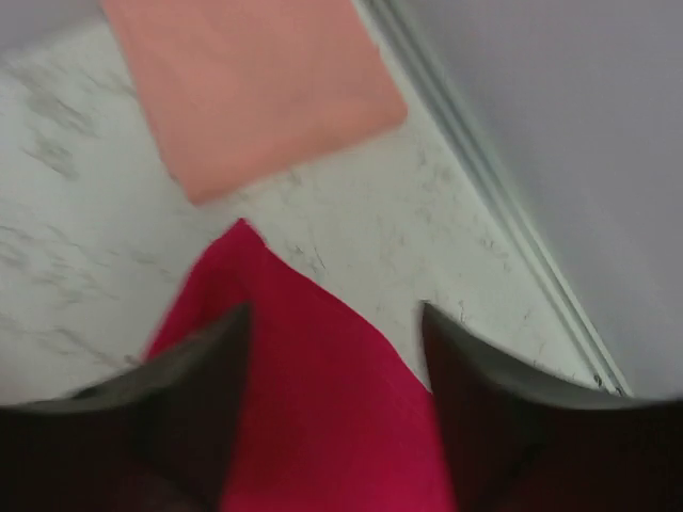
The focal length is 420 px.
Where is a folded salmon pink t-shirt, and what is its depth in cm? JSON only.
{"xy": [245, 85], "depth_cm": 41.5}
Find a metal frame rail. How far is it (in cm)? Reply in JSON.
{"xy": [502, 180], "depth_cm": 48.8}
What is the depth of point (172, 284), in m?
0.407
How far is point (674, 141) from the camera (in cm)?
32.6
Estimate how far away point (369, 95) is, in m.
0.435
